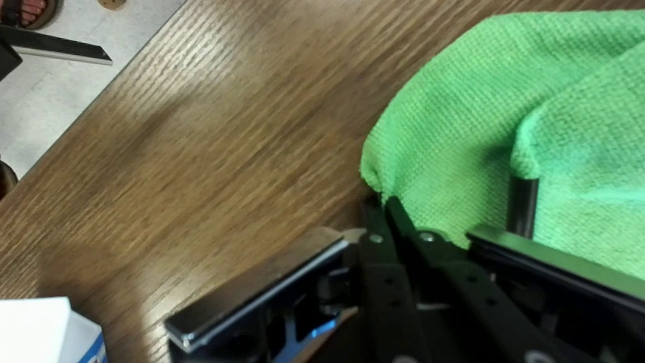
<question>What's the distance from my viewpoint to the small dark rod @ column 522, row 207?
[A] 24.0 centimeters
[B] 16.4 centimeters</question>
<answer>B</answer>
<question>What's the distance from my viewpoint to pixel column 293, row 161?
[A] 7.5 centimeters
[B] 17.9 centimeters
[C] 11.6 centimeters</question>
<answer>B</answer>
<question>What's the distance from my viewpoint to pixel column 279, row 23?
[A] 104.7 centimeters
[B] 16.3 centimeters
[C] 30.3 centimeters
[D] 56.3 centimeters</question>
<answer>B</answer>
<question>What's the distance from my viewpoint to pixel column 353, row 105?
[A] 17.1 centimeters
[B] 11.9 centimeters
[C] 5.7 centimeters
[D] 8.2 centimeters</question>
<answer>A</answer>
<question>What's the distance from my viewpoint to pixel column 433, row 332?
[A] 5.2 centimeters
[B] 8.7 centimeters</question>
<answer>B</answer>
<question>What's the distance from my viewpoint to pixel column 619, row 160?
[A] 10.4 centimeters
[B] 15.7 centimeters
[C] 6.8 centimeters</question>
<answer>B</answer>
